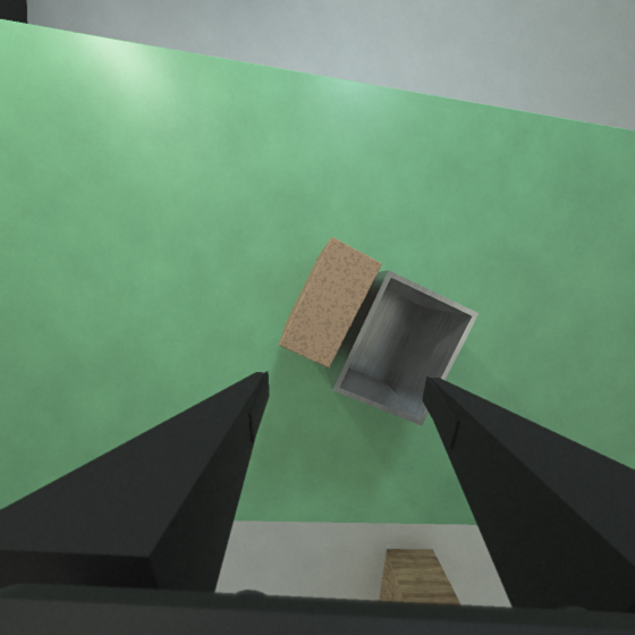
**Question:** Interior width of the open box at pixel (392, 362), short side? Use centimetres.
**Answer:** 8.2

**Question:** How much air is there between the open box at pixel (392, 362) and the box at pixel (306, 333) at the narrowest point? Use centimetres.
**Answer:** 1.4

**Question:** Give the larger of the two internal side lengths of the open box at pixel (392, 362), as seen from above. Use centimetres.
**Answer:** 10.5

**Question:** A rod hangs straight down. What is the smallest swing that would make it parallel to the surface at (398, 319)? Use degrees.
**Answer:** 90

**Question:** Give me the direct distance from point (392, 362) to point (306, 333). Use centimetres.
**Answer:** 16.6

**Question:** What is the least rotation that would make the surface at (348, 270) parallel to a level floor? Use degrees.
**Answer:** 0

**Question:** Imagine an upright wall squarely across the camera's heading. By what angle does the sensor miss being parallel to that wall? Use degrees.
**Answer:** 81

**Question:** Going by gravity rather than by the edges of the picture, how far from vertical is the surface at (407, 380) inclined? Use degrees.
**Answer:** 0

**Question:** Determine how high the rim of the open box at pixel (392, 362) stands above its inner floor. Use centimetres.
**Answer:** 8.4

